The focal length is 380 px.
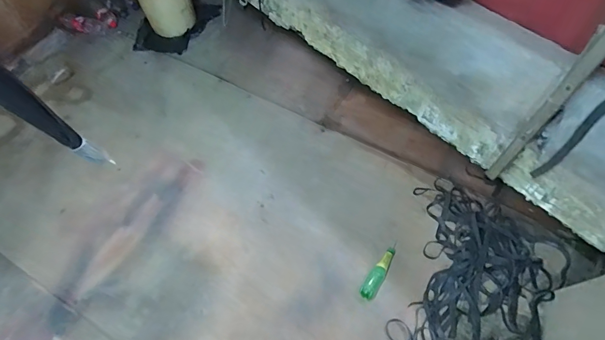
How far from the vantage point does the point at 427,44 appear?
1.203 m

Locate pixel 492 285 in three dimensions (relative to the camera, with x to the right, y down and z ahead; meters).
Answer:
(0.718, 0.436, 1.431)

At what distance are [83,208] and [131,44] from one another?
3.265ft

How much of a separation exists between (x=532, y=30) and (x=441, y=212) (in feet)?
2.634

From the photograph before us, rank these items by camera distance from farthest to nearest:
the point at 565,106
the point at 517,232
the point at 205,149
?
the point at 205,149 → the point at 517,232 → the point at 565,106

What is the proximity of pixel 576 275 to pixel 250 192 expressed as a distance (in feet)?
4.372

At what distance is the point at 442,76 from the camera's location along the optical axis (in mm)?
1239

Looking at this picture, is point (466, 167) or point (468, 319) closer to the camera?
point (468, 319)

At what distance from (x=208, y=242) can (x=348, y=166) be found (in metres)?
0.689

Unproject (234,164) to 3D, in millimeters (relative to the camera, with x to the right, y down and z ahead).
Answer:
(-311, -25, 1719)

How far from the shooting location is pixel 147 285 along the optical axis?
1.476 m

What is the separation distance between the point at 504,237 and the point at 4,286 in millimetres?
1944

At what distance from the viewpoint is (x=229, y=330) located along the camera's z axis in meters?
1.376

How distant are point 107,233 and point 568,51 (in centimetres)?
167.4

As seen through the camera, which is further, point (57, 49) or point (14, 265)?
point (57, 49)

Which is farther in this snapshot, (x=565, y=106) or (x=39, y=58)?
(x=39, y=58)

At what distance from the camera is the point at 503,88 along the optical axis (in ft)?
3.587

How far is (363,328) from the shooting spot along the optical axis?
4.487 ft

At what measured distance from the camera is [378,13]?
1.268m

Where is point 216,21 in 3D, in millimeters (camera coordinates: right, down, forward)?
(-486, -844, 2142)

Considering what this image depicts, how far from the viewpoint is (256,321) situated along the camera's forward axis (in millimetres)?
1396

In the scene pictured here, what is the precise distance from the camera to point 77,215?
4.967 feet

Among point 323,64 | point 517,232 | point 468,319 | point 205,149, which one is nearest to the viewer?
point 468,319
